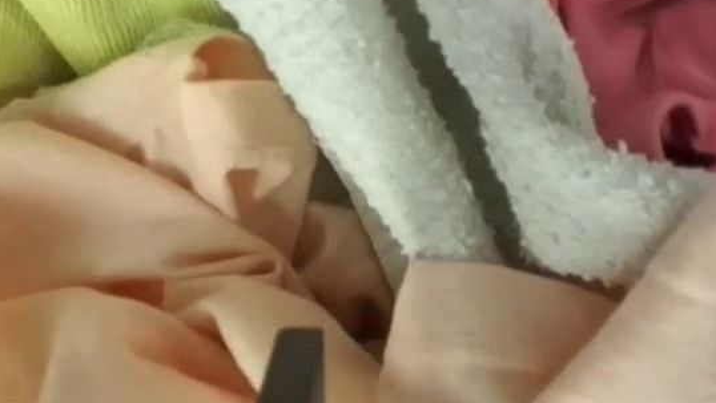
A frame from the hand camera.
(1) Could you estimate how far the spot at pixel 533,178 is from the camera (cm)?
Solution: 17.8
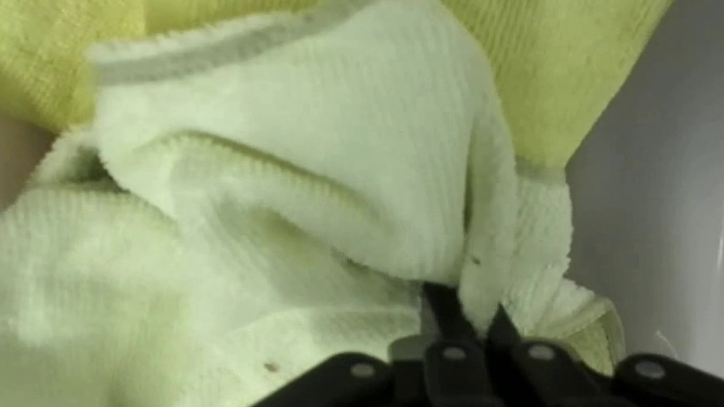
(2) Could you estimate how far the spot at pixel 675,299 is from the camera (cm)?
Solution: 21.3
